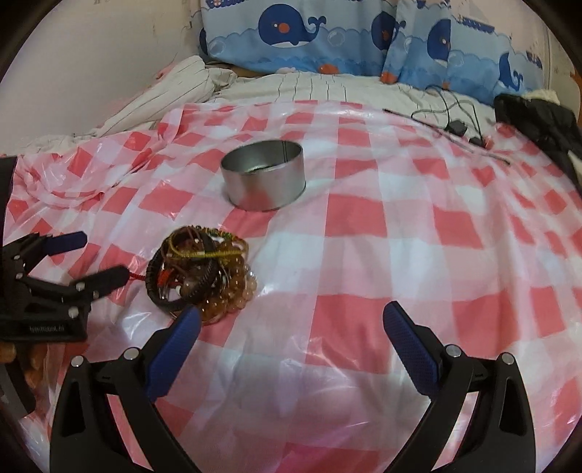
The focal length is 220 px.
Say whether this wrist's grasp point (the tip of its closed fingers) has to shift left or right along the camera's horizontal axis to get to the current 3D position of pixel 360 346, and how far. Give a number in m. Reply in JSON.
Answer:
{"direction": "right", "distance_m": 0.043}

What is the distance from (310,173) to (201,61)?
0.788 metres

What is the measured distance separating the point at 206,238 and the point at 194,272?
3.1 cm

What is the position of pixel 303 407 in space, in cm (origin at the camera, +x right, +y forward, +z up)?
(0.6, 10.6, -9.6)

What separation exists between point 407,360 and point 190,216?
23.7cm

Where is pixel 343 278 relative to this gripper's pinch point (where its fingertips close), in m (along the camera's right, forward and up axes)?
(0.037, 0.036, 0.011)

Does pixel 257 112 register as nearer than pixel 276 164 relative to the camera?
No

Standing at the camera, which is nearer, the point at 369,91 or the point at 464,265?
the point at 464,265

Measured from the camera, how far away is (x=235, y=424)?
0.099 meters

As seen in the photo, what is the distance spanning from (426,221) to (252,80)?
92.4 centimetres

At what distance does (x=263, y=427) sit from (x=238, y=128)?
523 mm

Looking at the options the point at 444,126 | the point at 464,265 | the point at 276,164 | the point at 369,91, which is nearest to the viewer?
the point at 464,265

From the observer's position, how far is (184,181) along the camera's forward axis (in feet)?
0.877

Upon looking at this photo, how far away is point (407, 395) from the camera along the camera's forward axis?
10.3cm

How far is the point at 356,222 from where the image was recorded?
0.198m

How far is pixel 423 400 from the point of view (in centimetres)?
9.7

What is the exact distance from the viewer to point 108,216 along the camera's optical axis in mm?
232

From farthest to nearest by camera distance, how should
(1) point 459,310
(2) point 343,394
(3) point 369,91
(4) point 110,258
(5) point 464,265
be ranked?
(3) point 369,91 > (4) point 110,258 > (5) point 464,265 > (1) point 459,310 > (2) point 343,394

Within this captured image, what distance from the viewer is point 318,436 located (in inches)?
3.66

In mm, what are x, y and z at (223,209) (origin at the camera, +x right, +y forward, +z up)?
(-80, 249, 41)

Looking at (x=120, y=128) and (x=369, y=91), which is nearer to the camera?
(x=120, y=128)

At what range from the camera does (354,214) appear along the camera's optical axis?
204 mm

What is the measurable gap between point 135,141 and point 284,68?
2.234 ft

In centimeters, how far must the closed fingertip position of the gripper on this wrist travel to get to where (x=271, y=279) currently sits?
4.7

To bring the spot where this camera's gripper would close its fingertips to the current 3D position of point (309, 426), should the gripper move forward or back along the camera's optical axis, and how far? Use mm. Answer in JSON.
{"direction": "back", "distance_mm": 32}

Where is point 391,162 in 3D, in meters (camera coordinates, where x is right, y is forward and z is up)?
(0.133, 0.263, 0.109)

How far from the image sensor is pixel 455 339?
11.7cm
